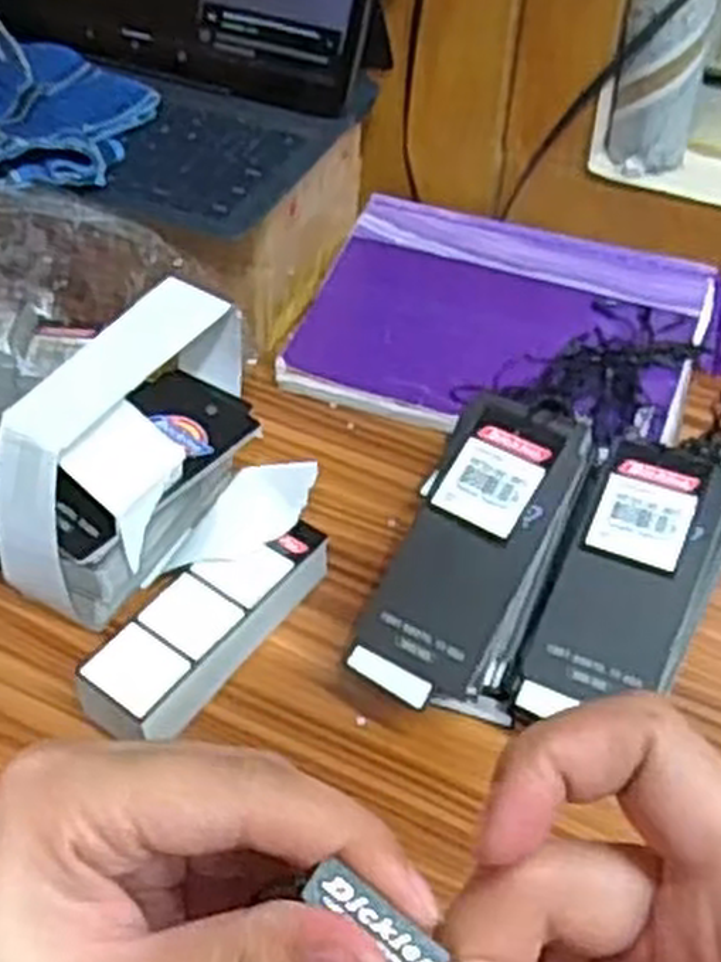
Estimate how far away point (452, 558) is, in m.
0.441
